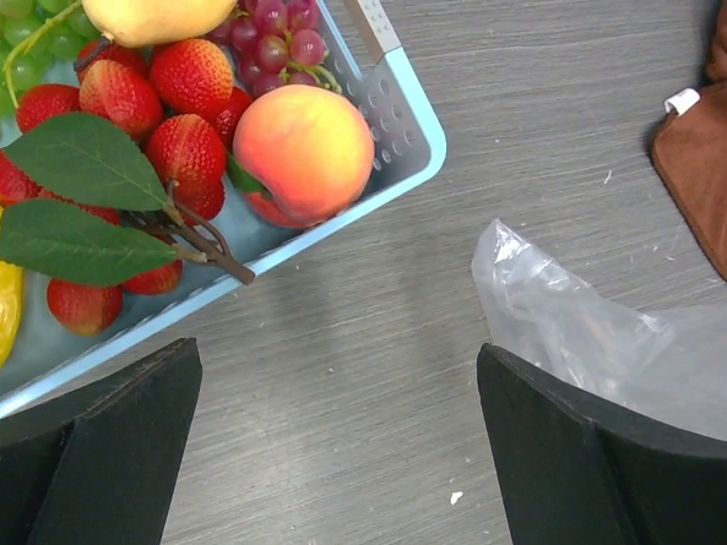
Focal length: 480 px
The gripper lines up with the light-blue basket at column 408, row 145 by moving to the right.
Direction to move the gripper sideways, away from the yellow-orange peach at column 304, row 153: right.
